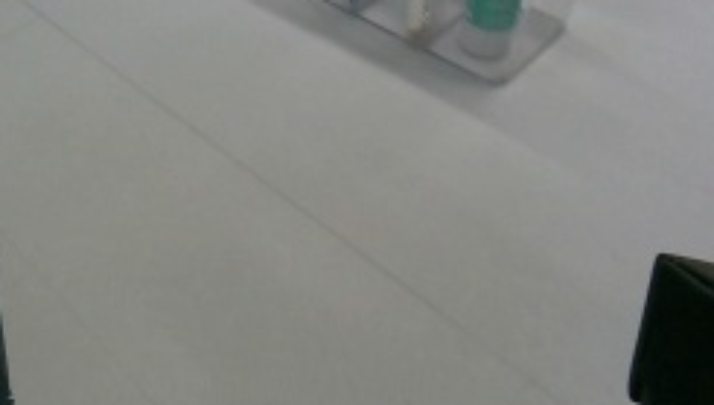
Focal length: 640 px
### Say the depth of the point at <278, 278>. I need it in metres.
About 0.234 metres.

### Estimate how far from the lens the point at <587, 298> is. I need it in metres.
The depth is 0.231 metres.

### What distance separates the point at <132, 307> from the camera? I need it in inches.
That's 8.8 inches.

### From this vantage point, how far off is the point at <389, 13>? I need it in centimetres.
About 31.1 centimetres from the camera.

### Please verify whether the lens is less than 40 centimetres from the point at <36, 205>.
yes

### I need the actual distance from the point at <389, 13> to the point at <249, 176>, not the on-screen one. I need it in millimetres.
~109 millimetres

